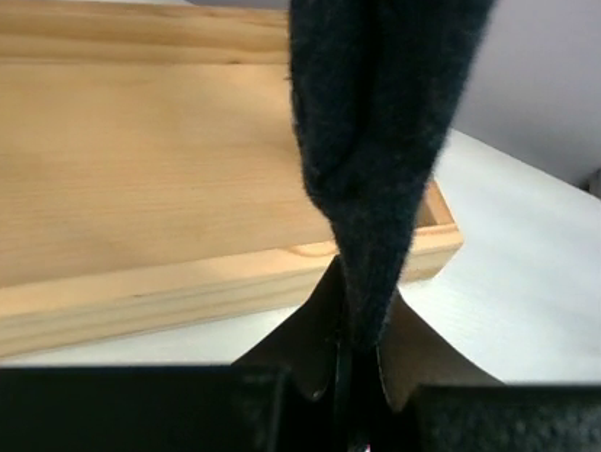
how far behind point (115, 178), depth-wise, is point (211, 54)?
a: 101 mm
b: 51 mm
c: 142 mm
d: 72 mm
d
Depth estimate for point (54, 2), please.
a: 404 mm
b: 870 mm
a
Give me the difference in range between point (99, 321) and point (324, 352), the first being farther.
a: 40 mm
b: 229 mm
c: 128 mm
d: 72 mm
b
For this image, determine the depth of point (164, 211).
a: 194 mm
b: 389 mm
b
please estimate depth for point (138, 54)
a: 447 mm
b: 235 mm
a
